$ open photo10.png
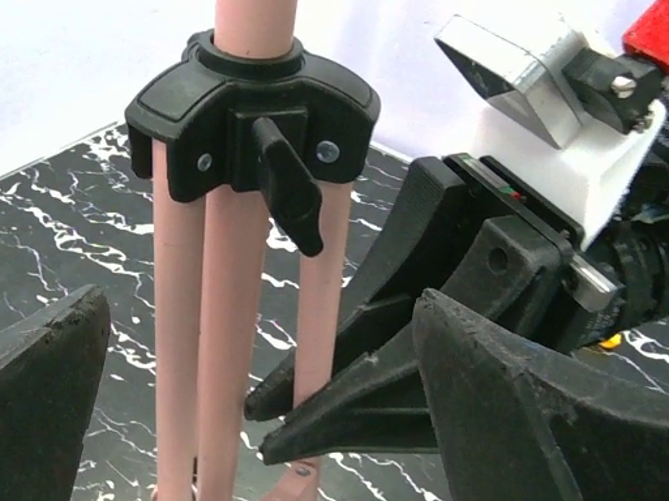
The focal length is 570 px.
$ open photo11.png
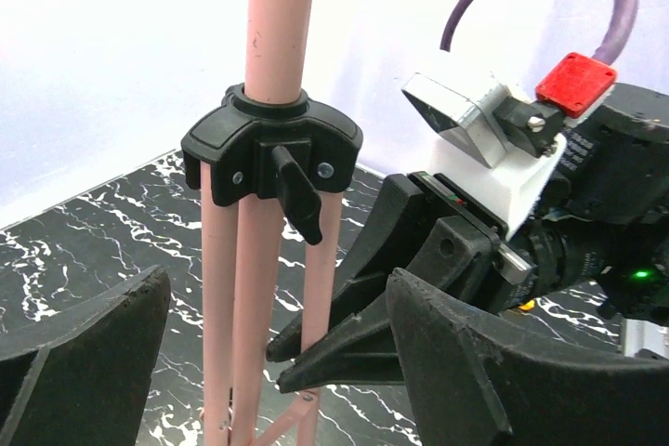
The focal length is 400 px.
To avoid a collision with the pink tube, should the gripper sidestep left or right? right
